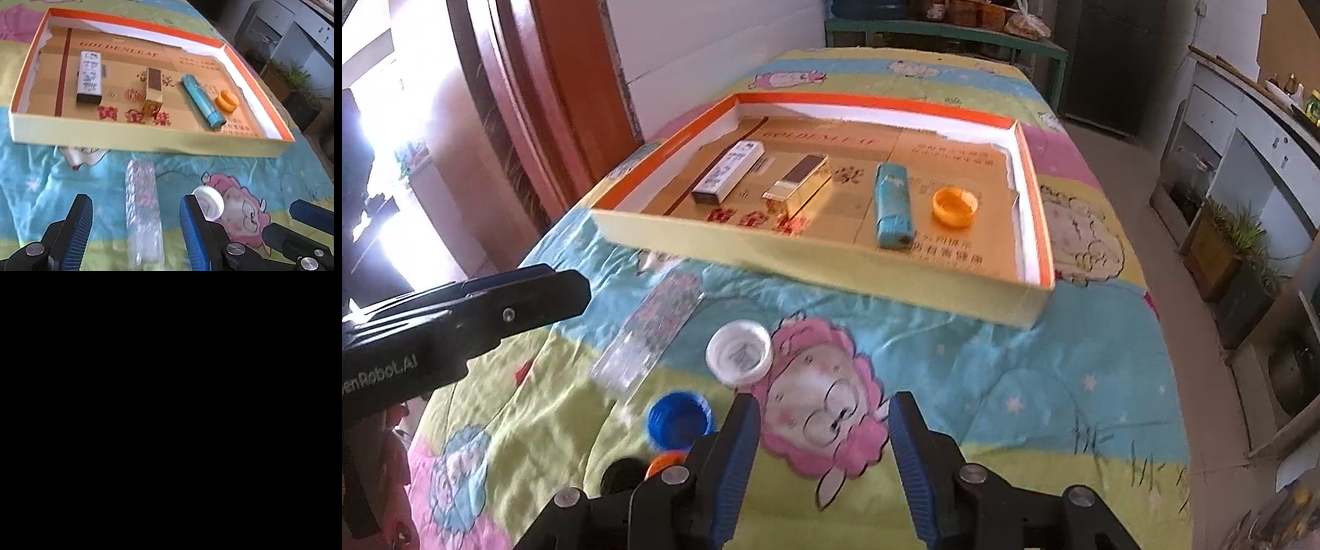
nearer of the orange bottle cap seen at x=227, y=102 and the surface at x=185, y=53 = The orange bottle cap seen at x=227, y=102.
camera proximity the teal cylindrical tube seen at x=201, y=100 vs the white rectangular box seen at x=89, y=77 = The white rectangular box.
depth of the gold rectangular box seen at x=153, y=89 = 25.8 cm.
lens-to-surface at x=252, y=190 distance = 24.0 cm.
camera-to-surface at x=170, y=101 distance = 28.4 cm.
the surface at x=133, y=197 distance from lens = 17.0 cm.
